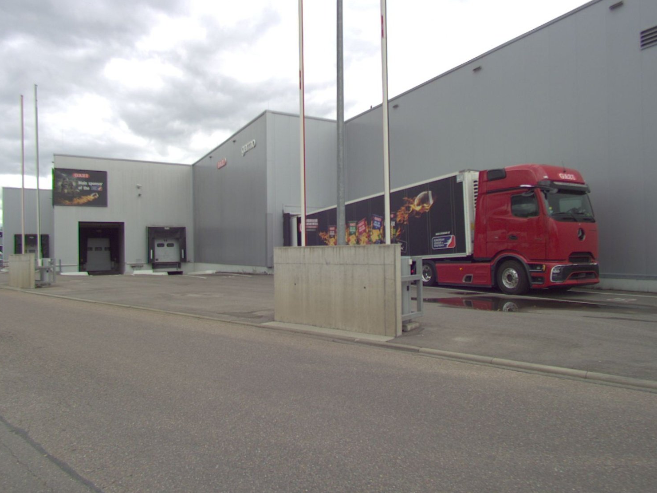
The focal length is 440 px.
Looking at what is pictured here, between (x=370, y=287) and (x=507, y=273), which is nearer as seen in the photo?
(x=370, y=287)

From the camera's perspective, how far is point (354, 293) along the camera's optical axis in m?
7.35

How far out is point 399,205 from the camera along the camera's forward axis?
17956 mm

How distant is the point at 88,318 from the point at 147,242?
30.7 m

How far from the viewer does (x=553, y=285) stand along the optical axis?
1282 centimetres

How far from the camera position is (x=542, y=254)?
12.9m

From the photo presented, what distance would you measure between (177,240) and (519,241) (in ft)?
110

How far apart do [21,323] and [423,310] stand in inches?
331

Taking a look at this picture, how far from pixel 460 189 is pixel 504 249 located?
8.39 ft

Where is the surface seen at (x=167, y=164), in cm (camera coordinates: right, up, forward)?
(-1485, 732, 3998)

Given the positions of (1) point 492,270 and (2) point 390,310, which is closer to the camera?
(2) point 390,310

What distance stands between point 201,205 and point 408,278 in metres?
33.7

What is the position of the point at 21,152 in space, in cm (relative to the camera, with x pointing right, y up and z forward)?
(-1358, 404, 1883)

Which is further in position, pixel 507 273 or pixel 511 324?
pixel 507 273

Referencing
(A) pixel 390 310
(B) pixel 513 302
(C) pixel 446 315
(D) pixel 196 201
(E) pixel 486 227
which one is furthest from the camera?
(D) pixel 196 201

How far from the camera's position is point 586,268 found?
13.1 m

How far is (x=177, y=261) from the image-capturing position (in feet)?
133

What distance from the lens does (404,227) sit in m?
17.8

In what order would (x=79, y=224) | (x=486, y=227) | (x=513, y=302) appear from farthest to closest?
(x=79, y=224) → (x=486, y=227) → (x=513, y=302)

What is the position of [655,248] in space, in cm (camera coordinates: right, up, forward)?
(988, -5, 1401)

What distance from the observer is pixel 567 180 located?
43.7 ft

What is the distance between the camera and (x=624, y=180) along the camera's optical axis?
14700 mm

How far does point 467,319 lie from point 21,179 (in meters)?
19.6
